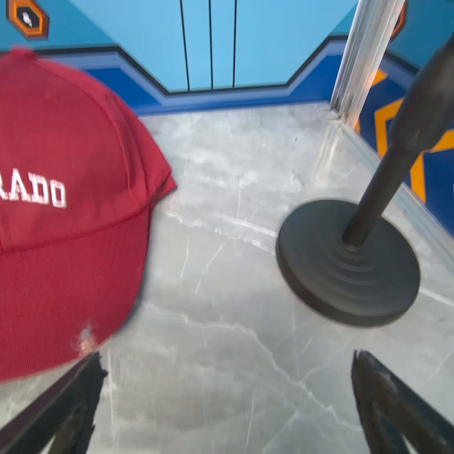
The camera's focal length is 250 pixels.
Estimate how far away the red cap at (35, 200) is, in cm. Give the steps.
Real size ≈ 21.0 cm
Endpoints: (22, 375), (47, 62)
Apparent size = √((47 − 22)² + (375 − 62)²) = 314 px
Depth = focal length × real size ÷ apparent size = 250 × 21.0 ÷ 314 = 16.7 cm
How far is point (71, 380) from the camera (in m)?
0.078
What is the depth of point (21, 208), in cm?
16.7
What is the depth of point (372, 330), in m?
0.187
